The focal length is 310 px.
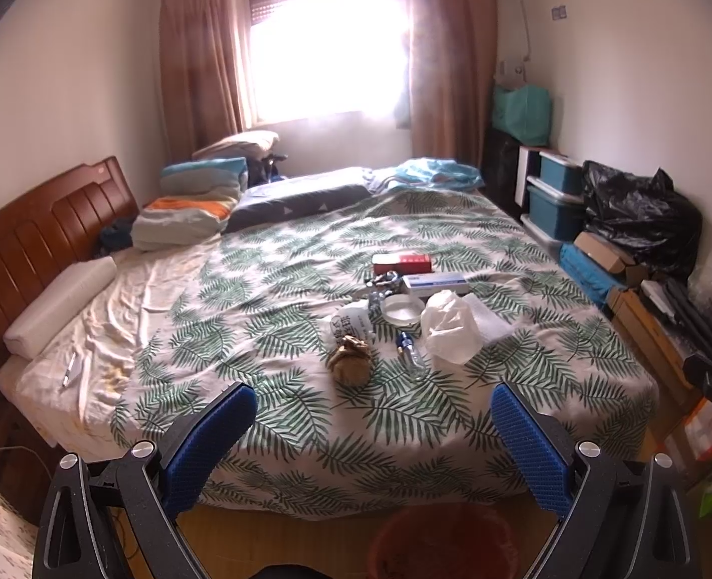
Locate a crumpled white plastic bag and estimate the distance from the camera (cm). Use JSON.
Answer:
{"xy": [450, 326], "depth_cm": 46.5}

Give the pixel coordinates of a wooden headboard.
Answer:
(33, 241)

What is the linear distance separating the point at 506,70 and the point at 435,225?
1890 mm

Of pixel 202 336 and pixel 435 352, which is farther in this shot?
pixel 202 336

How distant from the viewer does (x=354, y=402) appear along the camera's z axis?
0.446 meters

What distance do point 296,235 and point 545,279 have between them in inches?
31.20

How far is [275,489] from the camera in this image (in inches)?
17.33

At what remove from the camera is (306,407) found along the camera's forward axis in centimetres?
45.1

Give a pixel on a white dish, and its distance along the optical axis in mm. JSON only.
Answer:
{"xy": [402, 309], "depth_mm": 623}

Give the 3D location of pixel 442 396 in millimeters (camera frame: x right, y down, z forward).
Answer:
(130, 159, 432)

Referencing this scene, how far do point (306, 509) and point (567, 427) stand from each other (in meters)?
0.465

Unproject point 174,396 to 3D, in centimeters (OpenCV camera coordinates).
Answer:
(-34.3, 19.6, 48.4)

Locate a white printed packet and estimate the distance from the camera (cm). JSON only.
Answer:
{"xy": [352, 324], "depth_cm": 52.9}

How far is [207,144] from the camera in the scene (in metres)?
2.064

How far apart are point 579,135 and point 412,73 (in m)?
1.182

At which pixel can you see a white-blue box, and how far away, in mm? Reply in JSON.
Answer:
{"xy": [434, 282], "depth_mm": 636}

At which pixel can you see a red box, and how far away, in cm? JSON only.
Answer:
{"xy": [401, 264], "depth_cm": 72.6}

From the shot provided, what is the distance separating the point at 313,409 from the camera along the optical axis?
446mm

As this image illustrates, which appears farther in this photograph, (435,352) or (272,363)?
(272,363)

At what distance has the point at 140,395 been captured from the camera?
0.487 meters

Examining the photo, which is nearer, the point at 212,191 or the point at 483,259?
the point at 483,259

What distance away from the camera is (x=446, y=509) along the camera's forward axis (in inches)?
20.35

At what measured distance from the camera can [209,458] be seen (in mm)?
84
